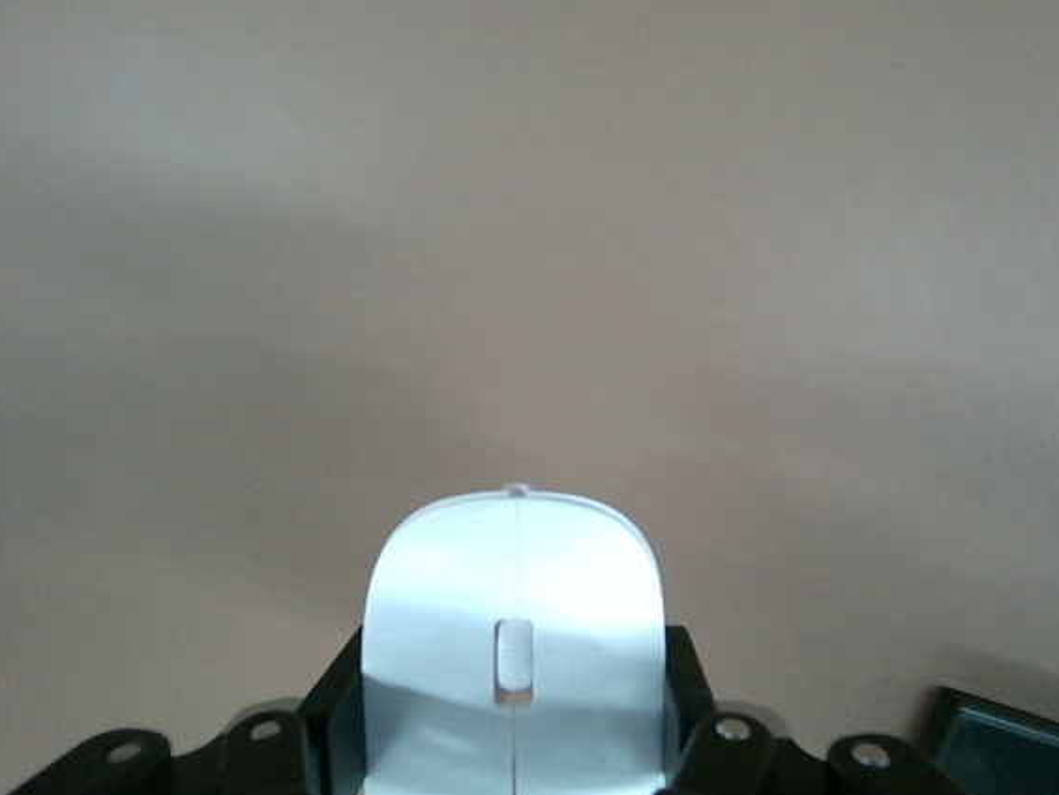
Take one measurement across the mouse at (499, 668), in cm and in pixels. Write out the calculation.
True span ≈ 5.4 cm
Edge pixels: (360, 668), (664, 668)
Span in pixels = 664 - 360 = 304 px
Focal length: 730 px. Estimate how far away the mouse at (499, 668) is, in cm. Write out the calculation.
Depth = focal length × true span / span in pixels = 730 × 5.4 / 304 = 13.0 cm
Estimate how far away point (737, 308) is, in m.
0.284
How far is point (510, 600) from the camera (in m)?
0.126
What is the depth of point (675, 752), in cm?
12.5
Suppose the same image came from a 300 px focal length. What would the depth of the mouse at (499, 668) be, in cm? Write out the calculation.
Depth = focal length × true span / span in pixels = 300 × 5.4 / 304 = 5.3 cm
